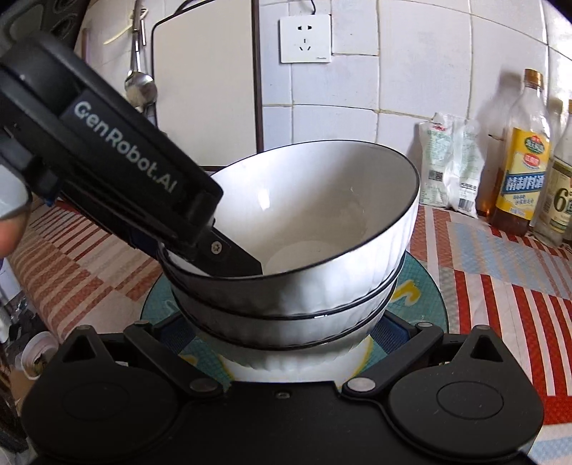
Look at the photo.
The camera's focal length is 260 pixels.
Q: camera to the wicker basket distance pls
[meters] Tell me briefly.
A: This photo doesn't show any wicker basket.
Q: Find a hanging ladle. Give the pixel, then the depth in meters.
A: (x=139, y=83), 0.430 metres
